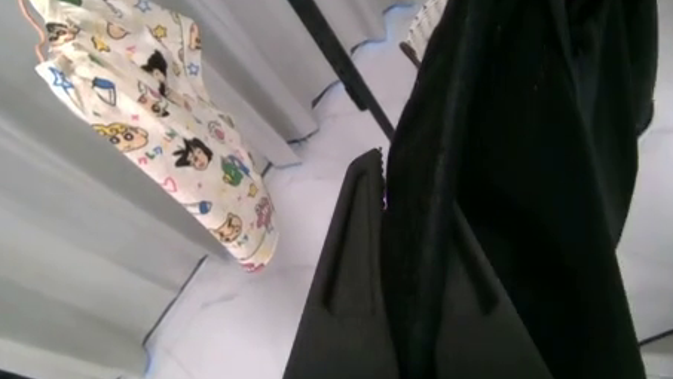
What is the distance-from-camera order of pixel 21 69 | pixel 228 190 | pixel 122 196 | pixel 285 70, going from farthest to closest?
pixel 285 70 → pixel 122 196 → pixel 21 69 → pixel 228 190

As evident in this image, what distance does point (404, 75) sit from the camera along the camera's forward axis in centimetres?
168.6

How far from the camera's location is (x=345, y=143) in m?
1.628

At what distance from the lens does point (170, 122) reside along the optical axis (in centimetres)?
62.9

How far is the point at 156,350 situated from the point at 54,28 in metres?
1.203

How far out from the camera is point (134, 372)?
1480mm

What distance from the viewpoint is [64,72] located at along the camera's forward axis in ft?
1.754

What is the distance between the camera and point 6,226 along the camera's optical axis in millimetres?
1159

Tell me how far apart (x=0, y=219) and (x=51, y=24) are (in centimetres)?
78.5

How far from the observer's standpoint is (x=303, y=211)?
5.107ft

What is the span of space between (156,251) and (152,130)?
0.995 metres

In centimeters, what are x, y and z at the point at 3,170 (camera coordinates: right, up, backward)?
(-76.6, 4.5, -112.1)

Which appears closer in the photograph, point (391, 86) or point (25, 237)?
point (25, 237)

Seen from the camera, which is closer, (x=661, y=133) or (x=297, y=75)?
(x=661, y=133)

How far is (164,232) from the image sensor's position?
4.853 feet

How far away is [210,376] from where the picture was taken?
1.376 m

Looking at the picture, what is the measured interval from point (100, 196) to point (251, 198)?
0.765 metres

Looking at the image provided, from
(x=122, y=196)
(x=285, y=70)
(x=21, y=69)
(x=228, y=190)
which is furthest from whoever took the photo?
(x=285, y=70)

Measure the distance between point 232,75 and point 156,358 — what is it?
35.50 inches

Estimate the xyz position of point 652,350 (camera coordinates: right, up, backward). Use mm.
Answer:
(470, -239, -705)

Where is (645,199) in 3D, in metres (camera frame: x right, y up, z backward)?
(0.697, -0.024, -1.067)

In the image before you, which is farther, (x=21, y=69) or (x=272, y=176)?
(x=272, y=176)

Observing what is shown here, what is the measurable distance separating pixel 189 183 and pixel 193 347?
0.986 m
